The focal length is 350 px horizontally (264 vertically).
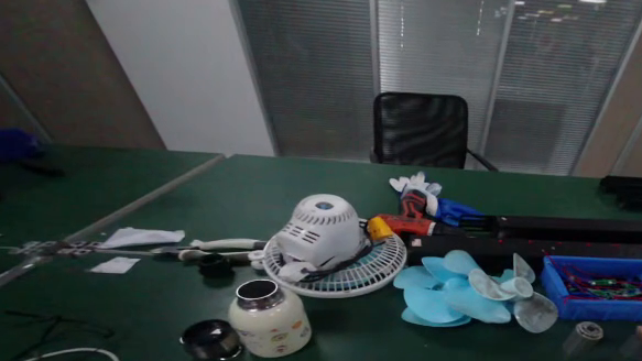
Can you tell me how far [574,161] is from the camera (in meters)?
2.733

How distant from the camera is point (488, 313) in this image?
0.366 meters

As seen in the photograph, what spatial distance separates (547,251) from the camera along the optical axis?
1.547 ft

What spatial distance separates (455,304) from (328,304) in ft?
0.618

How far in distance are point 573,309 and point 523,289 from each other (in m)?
0.083

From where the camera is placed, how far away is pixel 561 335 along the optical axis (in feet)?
1.125

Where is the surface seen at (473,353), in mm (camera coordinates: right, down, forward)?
(172, 274, 345)

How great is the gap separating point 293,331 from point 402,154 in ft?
4.757

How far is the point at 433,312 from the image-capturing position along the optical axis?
1.281ft

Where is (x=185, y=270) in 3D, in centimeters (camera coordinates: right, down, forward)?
(-20.9, 19.2, 61.9)

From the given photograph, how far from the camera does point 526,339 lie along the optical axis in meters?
0.348

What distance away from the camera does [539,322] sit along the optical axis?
365 millimetres

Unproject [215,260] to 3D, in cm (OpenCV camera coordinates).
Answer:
(-15.5, 16.3, 58.0)

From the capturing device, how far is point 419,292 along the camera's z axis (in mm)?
433

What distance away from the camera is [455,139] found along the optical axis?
5.674 feet
